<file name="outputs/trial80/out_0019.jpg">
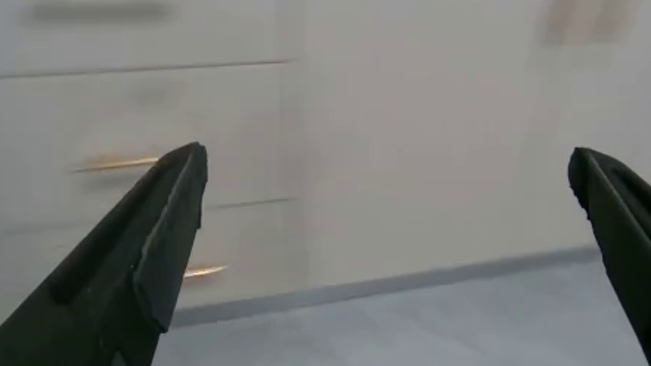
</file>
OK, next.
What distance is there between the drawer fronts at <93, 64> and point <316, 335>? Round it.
Straight line: 61 centimetres.
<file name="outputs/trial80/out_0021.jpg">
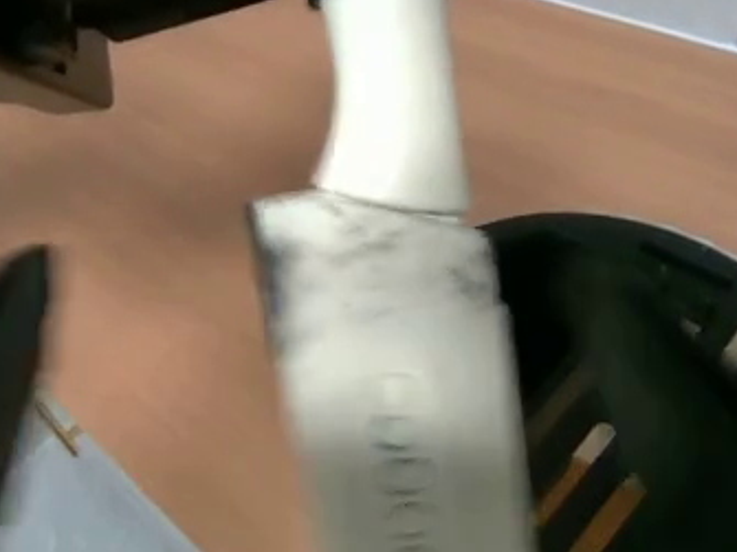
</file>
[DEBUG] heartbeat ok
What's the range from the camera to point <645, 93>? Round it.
Around 65 centimetres.
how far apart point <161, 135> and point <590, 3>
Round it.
Roughly 42 centimetres.
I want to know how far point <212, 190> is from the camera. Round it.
Approximately 62 centimetres.
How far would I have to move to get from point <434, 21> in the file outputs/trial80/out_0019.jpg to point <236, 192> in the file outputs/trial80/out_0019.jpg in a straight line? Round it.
They're about 38 centimetres apart.
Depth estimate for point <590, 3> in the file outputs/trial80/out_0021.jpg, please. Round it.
Estimated at 70 centimetres.
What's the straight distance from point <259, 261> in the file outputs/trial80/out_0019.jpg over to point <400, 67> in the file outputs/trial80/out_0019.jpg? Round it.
Somewhere around 41 centimetres.
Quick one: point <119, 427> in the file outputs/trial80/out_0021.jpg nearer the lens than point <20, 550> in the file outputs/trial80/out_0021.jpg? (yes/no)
Yes.
